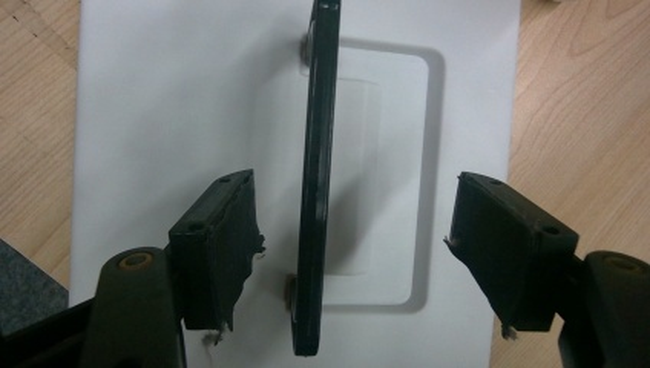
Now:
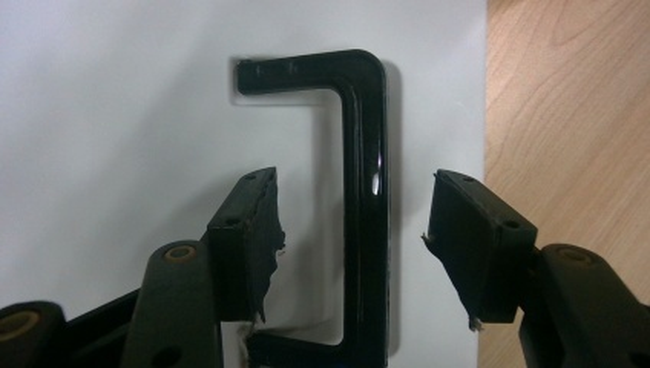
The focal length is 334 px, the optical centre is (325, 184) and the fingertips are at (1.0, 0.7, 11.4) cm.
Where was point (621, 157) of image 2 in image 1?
[625, 158]
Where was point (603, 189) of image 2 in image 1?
[608, 186]
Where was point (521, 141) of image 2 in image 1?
[538, 136]
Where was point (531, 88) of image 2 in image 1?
[549, 90]
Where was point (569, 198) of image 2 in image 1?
[578, 191]
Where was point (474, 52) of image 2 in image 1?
[507, 49]
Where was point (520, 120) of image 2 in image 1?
[538, 117]
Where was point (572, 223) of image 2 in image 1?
[580, 214]
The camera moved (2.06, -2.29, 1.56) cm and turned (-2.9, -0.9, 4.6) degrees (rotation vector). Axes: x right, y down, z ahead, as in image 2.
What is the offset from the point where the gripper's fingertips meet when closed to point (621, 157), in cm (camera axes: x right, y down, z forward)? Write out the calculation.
Match in image 1: (625, 158)
Lens distortion: small
Corrected for the turn = (625, 158) rotated by (2.9, 0.9, -4.6) degrees = (633, 116)
Disparity in y = 116 - 157 = -41 px
Pixels from centre = 116 - 184 = -68 px
Depth = (focal length × move down - pixels from centre × move ahead) / disparity = (334 × (-2.29) - (-68) × 1.56) / (-41) = (-764.86 - (-106.08)) / (-41) = -658.78 / (-41) = 16.1 cm
Right of the camera ≈ 14.5 cm
Down from the camera ≈ -1.3 cm
Offset = (right, down, depth) - fingertips = (14.5, -1.3, 16.1) - (1.0, 0.7, 11.4) = (13.5, -2.0, 4.7) cm
Would closing now pinch that exact spot? no
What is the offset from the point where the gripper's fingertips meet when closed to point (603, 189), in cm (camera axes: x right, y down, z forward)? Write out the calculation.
Match in image 1: (608, 186)
Lens distortion: small
Corrected for the turn = (608, 186) rotated by (2.9, 0.9, -4.6) degrees = (616, 146)
Disparity in y = 146 - 189 = -43 px
Pixels from centre = 146 - 184 = -38 px
Depth = (focal length × move down - pixels from centre × move ahead) / disparity = (334 × (-2.29) - (-38) × 1.56) / (-43) = (-764.86 - (-59.28)) / (-43) = -705.58 / (-43) = 16.4 cm
Right of the camera ≈ 13.8 cm
Down from the camera ≈ 0.2 cm
Offset = (right, down, depth) - fingertips = (13.8, 0.2, 16.4) - (1.0, 0.7, 11.4) = (12.8, -0.5, 5.0) cm
Would closing now pinch that exact spot? no
